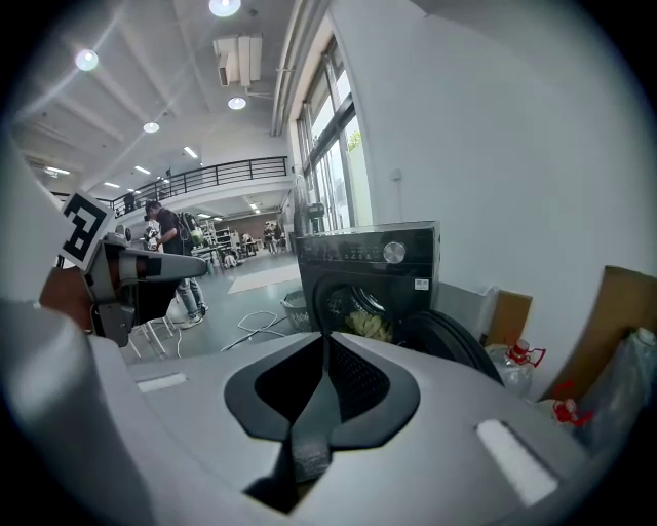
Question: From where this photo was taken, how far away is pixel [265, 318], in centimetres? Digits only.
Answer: 151.0

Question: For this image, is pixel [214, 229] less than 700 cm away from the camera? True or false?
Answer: true

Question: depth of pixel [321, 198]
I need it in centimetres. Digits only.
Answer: 349.2

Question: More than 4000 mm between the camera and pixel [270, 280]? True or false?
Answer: false

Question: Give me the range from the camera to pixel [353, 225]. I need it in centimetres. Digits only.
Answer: 247.4

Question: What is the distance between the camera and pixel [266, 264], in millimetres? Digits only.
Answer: 3910

